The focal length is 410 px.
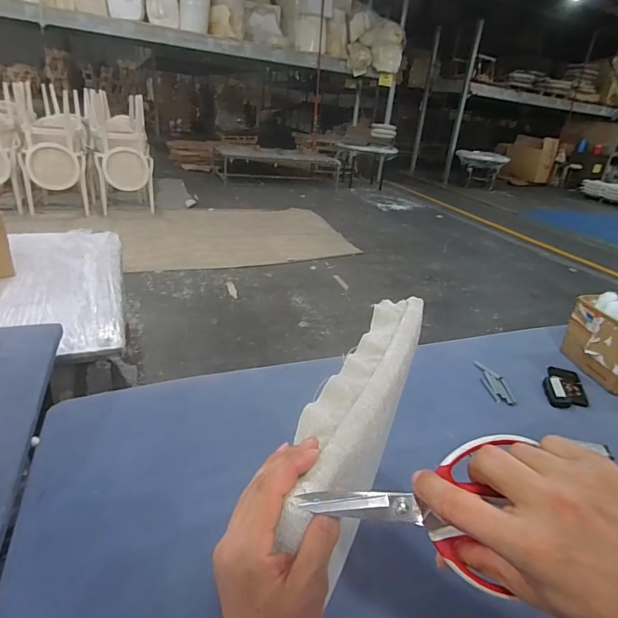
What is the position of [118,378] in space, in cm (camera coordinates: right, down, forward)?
(-60.9, 22.3, 137.6)

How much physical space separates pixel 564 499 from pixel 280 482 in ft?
0.613

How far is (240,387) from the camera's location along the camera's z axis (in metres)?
1.051

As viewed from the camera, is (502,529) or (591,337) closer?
(502,529)

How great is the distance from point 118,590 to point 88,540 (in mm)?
98

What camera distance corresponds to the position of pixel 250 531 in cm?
29.7

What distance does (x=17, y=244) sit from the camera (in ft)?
6.487

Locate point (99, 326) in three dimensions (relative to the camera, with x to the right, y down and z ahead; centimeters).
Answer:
(-69.4, 5.7, 142.2)

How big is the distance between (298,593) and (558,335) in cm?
143.3

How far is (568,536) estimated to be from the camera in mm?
228

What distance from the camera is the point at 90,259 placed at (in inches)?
74.22

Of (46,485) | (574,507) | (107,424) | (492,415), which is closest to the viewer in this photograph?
(574,507)

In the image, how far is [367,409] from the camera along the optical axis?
399 mm

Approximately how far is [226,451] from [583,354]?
3.484ft

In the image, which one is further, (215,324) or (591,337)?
(215,324)

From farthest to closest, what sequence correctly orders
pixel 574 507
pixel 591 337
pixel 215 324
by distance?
pixel 215 324, pixel 591 337, pixel 574 507

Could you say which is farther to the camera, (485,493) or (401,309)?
(401,309)

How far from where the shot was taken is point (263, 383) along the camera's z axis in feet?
3.499

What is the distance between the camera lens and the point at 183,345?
2514 mm

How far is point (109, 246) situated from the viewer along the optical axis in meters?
2.063

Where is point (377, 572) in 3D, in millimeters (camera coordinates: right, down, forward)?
(104, 393, 620)

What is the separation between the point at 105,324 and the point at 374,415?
4.189ft

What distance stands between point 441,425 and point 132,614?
0.704 meters
